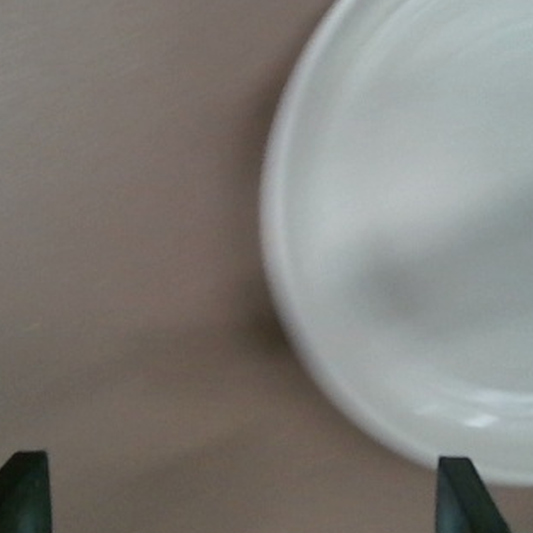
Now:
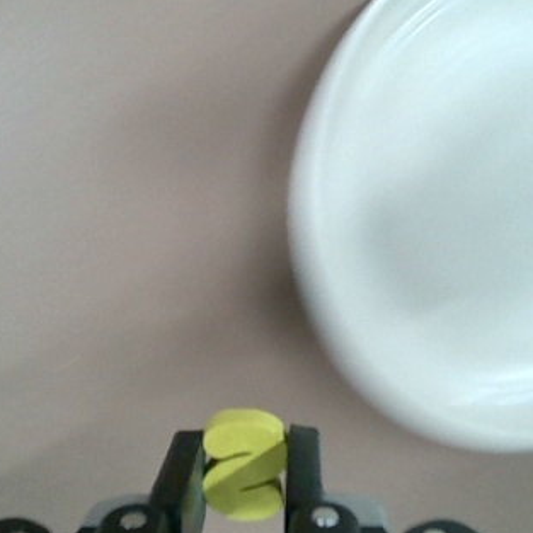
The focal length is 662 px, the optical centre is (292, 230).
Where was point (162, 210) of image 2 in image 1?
[133, 200]
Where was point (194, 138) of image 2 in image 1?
[168, 126]
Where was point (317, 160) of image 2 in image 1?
[287, 157]
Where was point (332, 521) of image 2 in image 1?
on the gripper
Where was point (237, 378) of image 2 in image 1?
[210, 379]
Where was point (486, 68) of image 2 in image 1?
[498, 59]
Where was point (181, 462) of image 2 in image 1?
on the gripper
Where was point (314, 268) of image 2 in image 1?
[282, 273]
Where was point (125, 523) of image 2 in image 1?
on the gripper
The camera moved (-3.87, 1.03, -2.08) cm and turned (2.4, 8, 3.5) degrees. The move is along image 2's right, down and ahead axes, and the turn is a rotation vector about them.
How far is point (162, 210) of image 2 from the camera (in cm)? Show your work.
Match in image 1: (133, 200)
Lens distortion: small
Without the rotation = (133, 200) rotated by (-2.4, -8, -3.5) degrees = (31, 240)
Shift in x = 31 - 162 = -131 px
Pixels from centre = 31 - 292 = -261 px
Depth = (focal length × move right - pixels from centre × move ahead) / shift = (662 × (-3.87) - (-261) × (-2.08)) / (-131) = (-2561.94 - 542.88) / (-131) = -3104.82 / (-131) = 23.7 cm
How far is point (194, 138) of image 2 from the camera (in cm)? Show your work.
Match in image 1: (168, 126)
Lens distortion: small
Without the rotation = (168, 126) rotated by (-2.4, -8, -3.5) degrees = (65, 162)
Shift in x = 65 - 194 = -129 px
Pixels from centre = 65 - 292 = -227 px
Depth = (focal length × move right - pixels from centre × move ahead) / shift = (662 × (-3.87) - (-227) × (-2.08)) / (-129) = (-2561.94 - 472.16) / (-129) = -3034.1 / (-129) = 23.5 cm
